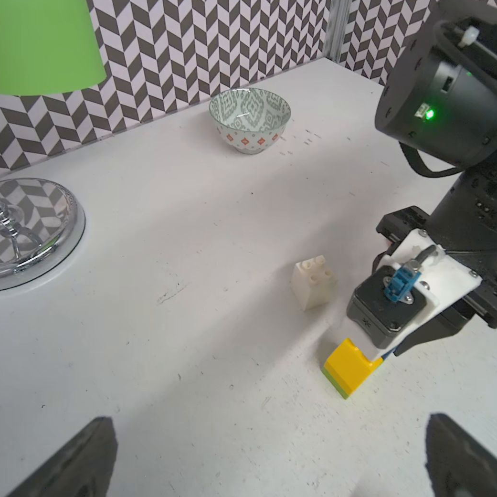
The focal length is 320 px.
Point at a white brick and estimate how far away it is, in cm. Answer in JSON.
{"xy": [313, 282], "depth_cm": 29.9}
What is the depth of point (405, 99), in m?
0.181
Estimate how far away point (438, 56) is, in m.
0.170
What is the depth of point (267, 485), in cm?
23.1
